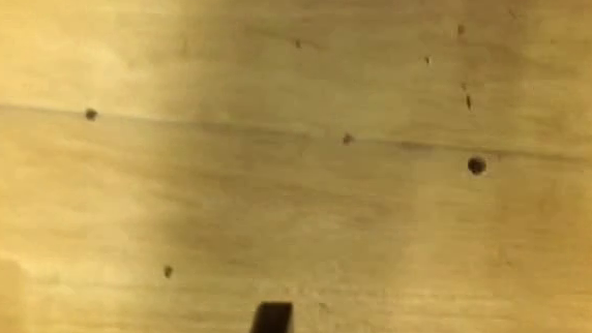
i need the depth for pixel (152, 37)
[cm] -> 38.8
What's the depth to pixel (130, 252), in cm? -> 39.4
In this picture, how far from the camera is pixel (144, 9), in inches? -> 15.2
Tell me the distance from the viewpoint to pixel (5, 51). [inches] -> 15.3
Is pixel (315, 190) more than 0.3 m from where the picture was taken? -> Yes.
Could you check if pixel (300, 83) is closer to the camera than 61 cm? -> Yes.
